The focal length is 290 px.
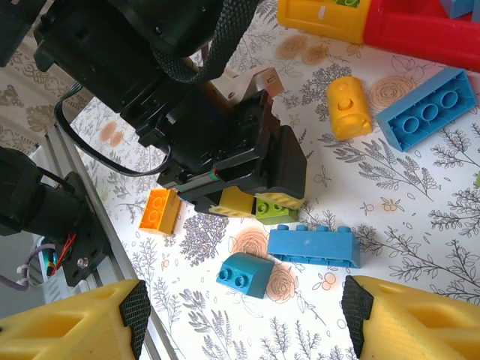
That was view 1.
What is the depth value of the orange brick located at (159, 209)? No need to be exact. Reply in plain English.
Depth: 324 millimeters.
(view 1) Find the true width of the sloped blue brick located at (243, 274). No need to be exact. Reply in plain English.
About 41 millimeters.
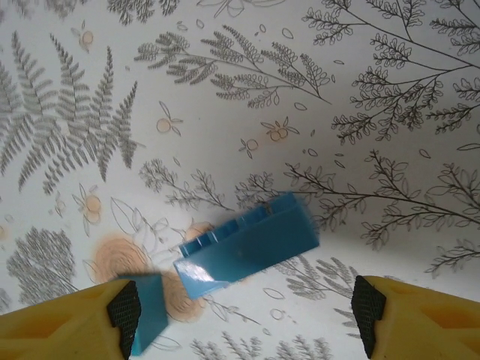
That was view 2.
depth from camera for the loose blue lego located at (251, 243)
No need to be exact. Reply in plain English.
The depth is 123 millimeters.
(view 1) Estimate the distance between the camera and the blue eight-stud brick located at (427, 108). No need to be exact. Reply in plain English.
Close to 224 millimeters.
